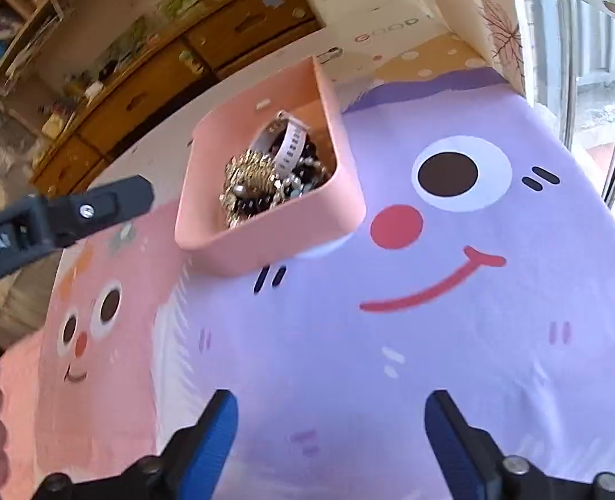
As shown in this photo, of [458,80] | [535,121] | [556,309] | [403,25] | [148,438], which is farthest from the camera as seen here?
[403,25]

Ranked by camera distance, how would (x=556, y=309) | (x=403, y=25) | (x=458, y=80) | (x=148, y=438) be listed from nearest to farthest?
(x=556, y=309), (x=148, y=438), (x=458, y=80), (x=403, y=25)

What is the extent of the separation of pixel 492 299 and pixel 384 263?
0.217 feet

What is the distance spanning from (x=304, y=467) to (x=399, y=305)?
103 millimetres

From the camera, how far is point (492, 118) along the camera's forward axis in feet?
0.710

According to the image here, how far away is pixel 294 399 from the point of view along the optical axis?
0.598 feet

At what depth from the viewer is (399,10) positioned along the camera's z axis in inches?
14.92

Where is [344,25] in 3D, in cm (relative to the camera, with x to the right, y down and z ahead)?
(4.5, -32.1, 41.5)

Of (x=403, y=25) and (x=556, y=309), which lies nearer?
(x=556, y=309)

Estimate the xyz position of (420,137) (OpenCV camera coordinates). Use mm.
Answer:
(81, -85, 237)

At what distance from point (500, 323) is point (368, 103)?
0.717 ft

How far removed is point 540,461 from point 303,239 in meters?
0.184

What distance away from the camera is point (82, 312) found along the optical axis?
1.201 ft

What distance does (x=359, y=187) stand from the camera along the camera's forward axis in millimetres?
222

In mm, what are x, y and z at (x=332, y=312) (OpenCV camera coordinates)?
(14, 36, 199)

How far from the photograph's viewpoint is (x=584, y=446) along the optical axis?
0.326 feet

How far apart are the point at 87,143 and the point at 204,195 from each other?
3.380ft

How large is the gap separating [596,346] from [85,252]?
0.575m

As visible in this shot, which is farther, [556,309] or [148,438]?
[148,438]

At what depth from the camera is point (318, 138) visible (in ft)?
0.934

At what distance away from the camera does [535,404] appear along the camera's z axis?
122 mm

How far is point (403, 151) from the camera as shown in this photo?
0.238m

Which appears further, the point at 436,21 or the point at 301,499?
the point at 436,21
